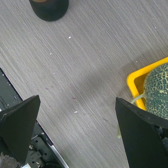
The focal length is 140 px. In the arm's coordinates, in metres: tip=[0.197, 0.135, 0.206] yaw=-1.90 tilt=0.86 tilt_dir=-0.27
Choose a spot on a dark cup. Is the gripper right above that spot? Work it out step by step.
Dark cup: at (49, 8)
Spot straight below the gripper: (82, 89)
Error right in the picture ≈ -0.070 m
Error up in the picture ≈ 0.172 m
Picture right, in the arm's axes = (cos(yaw), sin(yaw)) = (cos(-1.90), sin(-1.90)) = (-0.323, -0.946)
Picture up, in the arm's axes = (-sin(yaw), cos(yaw)) = (0.946, -0.323)
Move = error right · picture right + error up · picture up = -0.070 · (-0.323, -0.946) + 0.172 · (0.946, -0.323) = (0.185, 0.011) m
New position = tip + move = (0.197, 0.135) + (0.185, 0.011) = (0.382, 0.146) m
Length of the move = √(0.185² + 0.011²) = 0.185 m
Lined up (within 0.02 m)? 0.185 ≥ 0.02, so no
